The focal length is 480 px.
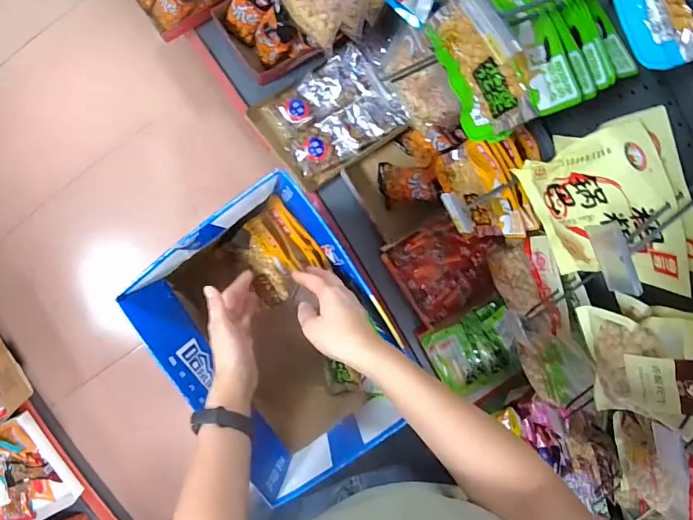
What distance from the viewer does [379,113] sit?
3.255 feet

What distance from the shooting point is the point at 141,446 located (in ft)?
3.894

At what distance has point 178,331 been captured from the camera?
53.1 centimetres

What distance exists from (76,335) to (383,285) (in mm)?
877

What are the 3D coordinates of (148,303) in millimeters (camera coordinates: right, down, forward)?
(-224, 47, 512)

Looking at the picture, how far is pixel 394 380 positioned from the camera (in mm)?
411

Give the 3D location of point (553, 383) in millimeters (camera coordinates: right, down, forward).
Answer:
(396, 218, 826)

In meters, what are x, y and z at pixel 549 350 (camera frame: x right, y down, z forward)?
(0.380, 0.155, 0.823)

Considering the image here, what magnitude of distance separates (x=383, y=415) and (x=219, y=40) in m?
0.875

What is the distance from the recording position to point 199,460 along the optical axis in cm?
38.1

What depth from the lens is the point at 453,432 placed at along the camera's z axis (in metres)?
0.372

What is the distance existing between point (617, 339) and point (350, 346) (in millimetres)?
346

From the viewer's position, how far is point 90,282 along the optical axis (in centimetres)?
121.5

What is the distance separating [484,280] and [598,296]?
35.5 cm

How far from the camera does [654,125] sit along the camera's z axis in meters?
0.383

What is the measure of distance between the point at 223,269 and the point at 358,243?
0.406 m

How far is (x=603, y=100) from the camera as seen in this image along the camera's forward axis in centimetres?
53.1
